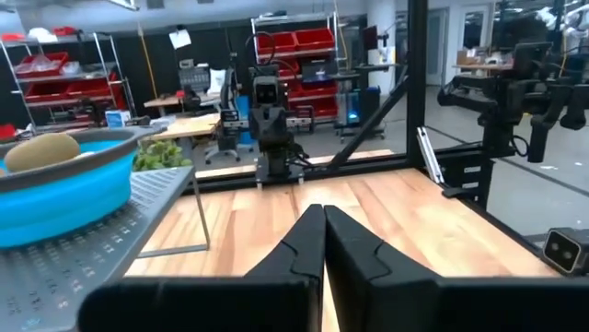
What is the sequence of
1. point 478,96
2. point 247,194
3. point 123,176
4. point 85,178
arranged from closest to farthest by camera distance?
point 85,178, point 123,176, point 247,194, point 478,96

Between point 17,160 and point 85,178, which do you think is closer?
point 85,178

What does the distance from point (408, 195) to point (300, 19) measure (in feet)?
14.811

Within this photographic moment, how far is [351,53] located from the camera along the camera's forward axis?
4212mm

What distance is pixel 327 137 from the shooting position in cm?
444.2

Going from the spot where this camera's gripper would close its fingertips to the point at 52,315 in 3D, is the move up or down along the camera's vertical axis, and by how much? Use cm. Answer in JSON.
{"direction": "down", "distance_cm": 7.7}

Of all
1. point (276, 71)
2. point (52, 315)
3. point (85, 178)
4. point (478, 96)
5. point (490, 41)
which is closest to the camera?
point (52, 315)

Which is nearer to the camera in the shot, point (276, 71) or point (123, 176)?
point (123, 176)

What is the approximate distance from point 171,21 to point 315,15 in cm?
214.7

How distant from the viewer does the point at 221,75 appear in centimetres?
450.4

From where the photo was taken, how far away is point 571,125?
0.617 m

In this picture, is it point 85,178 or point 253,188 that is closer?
point 85,178

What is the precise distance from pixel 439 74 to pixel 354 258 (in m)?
6.109

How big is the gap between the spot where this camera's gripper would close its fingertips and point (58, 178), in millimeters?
256

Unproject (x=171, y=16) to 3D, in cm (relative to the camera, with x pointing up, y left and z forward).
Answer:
(226.8, 186.3, 438.9)

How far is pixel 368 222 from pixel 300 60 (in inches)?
165.05

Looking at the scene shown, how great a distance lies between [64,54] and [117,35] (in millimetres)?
727

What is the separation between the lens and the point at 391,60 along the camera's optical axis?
12.673 ft

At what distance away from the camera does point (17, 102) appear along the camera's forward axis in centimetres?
404.2

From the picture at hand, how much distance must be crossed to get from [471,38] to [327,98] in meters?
2.748

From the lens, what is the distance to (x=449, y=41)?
5.114m

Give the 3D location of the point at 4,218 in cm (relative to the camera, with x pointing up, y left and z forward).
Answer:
(-4.1, 24.7, 24.9)

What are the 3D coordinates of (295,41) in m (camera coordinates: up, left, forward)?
(1.833, 0.017, 4.293)

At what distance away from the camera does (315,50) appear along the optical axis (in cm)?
424.3

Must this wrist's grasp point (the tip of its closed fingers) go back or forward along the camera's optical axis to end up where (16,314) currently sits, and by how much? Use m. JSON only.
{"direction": "forward", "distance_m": 0.089}

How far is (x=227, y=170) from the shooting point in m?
0.907

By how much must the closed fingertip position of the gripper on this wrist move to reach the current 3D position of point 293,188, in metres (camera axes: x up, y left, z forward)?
(-0.029, 0.020, 0.628)
